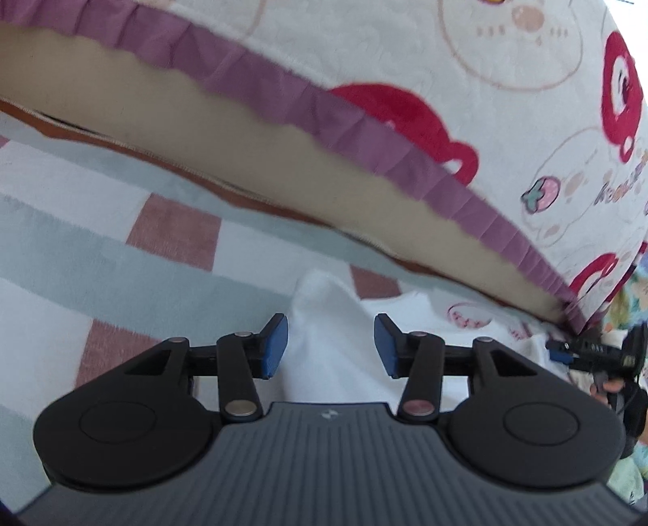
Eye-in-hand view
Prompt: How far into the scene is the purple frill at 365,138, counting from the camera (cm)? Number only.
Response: 26.6

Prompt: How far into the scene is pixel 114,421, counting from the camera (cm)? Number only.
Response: 4.9

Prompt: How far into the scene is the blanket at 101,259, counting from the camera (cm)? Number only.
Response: 16.1

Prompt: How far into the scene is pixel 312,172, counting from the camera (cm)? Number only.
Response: 29.1

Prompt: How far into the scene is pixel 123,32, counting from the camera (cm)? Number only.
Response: 15.8

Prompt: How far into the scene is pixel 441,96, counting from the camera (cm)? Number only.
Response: 24.6

